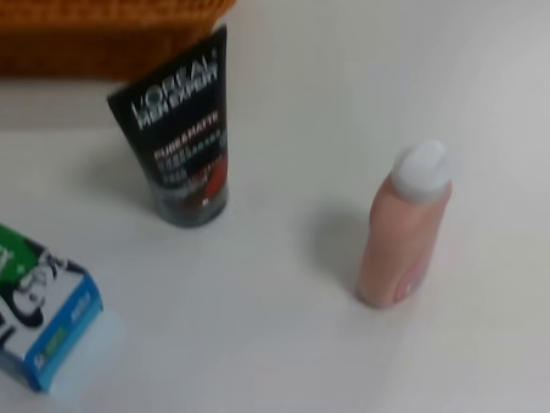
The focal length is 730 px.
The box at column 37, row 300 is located 313 mm from the end effector's fingertips.
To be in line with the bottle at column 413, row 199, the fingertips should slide 77 mm to the right.
